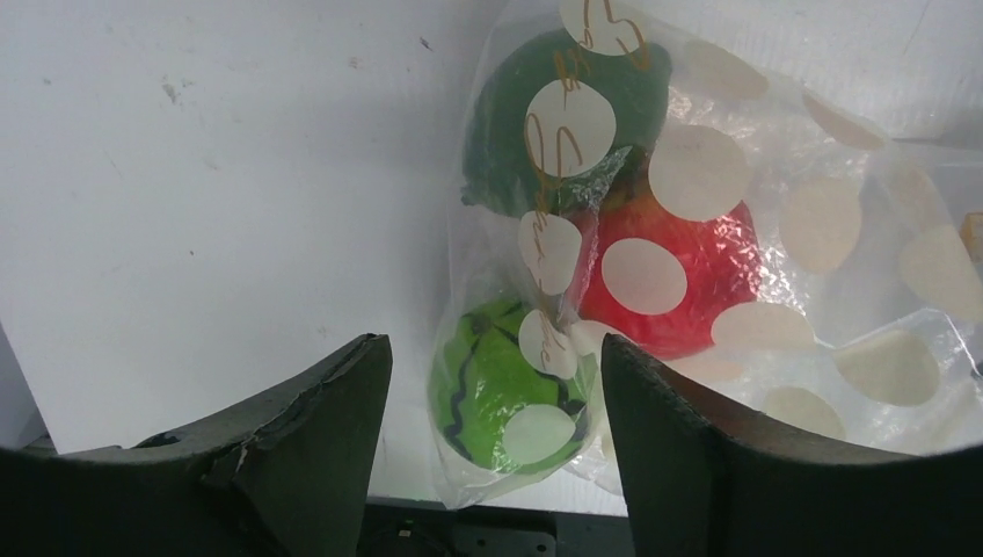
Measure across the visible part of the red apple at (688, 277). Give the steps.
True span ≈ 6.1 cm
Opposite edges: (581, 250), (756, 294)
Apparent span = √((756 − 581)² + (294 − 250)²) = 180 px
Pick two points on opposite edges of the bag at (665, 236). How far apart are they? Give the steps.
True span ≈ 19.6 cm
Opposite edges: (451, 258), (943, 209)
Apparent span = √((943 − 451)² + (258 − 209)²) = 494 px
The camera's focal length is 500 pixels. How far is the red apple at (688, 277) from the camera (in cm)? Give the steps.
Distance from the camera = focal length × true span ÷ apparent span = 500 × 6.1 ÷ 180 = 16.9 cm
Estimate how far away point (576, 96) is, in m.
0.157
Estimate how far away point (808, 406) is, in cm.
18.5
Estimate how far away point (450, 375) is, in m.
0.220
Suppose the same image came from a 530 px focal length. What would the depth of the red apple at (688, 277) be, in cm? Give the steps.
Distance from the camera = focal length × true span ÷ apparent span = 530 × 6.1 ÷ 180 = 18.0 cm
